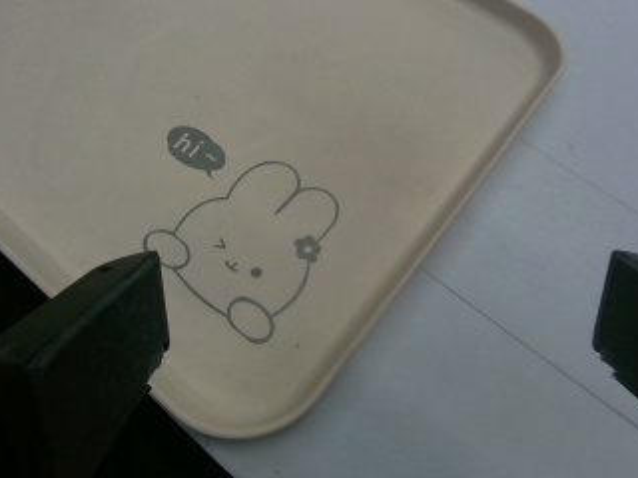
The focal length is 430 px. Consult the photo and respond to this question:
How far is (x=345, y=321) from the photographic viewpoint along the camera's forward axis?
17.3cm

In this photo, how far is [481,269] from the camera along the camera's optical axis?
0.184 m

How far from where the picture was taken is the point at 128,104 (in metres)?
0.211

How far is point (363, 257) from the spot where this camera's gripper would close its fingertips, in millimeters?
72

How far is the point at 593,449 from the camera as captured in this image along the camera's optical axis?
0.517 feet

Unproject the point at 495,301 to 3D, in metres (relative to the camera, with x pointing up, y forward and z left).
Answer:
(-0.026, 0.179, -0.074)

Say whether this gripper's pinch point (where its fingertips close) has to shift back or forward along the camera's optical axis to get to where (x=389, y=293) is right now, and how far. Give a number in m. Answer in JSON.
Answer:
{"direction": "forward", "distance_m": 0.059}

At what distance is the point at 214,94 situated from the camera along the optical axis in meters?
0.216

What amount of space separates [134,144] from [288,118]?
72 millimetres

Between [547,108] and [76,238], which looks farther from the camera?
[547,108]

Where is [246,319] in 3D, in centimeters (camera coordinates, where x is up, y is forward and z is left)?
(-3.2, 17.2, 2.8)

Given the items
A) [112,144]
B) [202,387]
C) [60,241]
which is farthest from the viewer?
[112,144]

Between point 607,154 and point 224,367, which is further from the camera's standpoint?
point 607,154

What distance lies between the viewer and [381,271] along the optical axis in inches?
7.14

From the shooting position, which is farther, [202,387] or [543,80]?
[543,80]

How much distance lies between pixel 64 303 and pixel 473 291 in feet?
0.500

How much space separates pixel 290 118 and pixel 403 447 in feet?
0.499

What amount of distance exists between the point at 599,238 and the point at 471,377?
92 millimetres

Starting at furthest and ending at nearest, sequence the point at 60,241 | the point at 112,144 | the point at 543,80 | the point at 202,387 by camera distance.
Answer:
the point at 543,80, the point at 112,144, the point at 60,241, the point at 202,387

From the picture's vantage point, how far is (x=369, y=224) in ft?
0.623

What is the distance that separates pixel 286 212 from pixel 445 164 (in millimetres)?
79

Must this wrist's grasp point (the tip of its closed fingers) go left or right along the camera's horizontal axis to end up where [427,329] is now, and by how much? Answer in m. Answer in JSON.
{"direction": "right", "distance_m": 0.030}

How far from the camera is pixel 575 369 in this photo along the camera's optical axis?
6.65 inches

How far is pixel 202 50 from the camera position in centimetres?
22.7

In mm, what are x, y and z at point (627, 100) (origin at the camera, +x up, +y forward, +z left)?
(75, 227, -168)

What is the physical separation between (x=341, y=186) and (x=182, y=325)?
0.090 metres

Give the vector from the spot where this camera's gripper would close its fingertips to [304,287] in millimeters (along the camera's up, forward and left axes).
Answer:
(-13, 66, 20)
